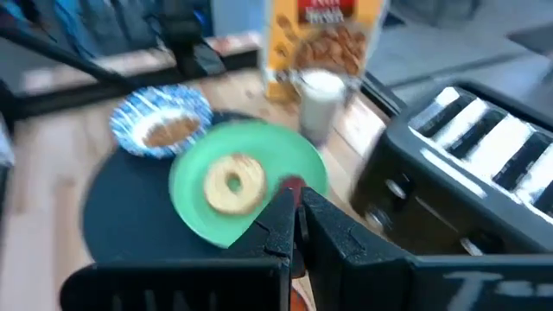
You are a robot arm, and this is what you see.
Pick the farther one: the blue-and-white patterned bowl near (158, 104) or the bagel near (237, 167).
The blue-and-white patterned bowl lies farther out.
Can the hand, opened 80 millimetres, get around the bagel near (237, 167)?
nope
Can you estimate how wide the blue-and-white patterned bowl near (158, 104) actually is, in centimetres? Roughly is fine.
Around 18 centimetres across.
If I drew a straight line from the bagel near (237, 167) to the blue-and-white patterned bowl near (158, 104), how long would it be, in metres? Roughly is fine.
Estimated: 0.24 metres.
